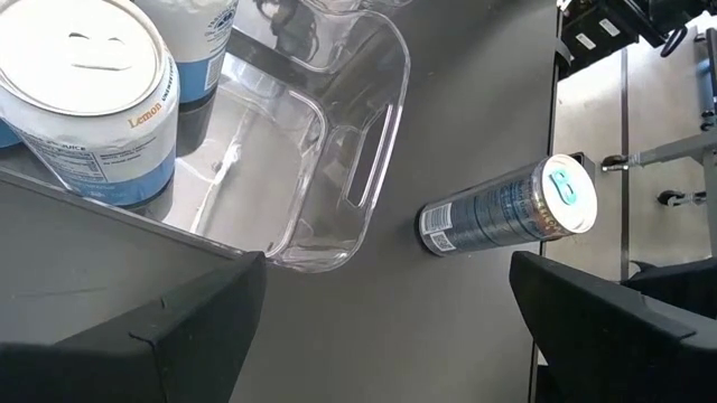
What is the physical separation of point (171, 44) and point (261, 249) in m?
0.145

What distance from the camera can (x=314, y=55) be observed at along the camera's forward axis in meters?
0.314

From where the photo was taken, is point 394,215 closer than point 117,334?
No

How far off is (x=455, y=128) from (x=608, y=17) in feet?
1.679

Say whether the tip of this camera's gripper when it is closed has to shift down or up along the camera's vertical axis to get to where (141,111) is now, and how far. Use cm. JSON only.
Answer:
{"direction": "up", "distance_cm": 5.6}

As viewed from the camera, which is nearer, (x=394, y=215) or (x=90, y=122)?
(x=90, y=122)

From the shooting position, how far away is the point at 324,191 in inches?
11.29

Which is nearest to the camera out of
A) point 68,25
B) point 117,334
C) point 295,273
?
point 117,334

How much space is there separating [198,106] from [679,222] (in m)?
2.970

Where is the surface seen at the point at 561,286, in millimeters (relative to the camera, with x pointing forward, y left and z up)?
(84, -46, -19)

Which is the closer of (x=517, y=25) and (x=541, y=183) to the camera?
(x=541, y=183)

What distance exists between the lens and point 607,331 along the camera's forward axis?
7.1 centimetres

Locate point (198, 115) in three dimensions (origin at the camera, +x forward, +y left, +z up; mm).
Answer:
(264, 119, 65)

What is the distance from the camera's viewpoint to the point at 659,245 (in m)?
2.128

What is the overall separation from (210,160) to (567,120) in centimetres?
222.5

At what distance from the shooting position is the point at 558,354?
8.6 centimetres

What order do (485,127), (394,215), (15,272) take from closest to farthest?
(15,272) < (394,215) < (485,127)

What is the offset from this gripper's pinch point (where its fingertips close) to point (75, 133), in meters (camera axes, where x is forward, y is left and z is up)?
(0.023, 0.116, 0.045)

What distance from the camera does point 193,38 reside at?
18.4 centimetres

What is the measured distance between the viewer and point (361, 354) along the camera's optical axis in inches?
11.21

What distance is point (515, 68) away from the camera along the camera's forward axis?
462 mm

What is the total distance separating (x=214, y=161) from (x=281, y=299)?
0.369 feet

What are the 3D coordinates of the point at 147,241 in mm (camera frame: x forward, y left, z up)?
(234, 139, -23)

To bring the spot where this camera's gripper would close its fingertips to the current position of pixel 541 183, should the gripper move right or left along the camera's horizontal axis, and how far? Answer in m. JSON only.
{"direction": "right", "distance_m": 0.100}

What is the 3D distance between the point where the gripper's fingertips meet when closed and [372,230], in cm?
20.4

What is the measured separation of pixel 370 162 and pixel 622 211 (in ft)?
7.597

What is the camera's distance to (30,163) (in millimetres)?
214
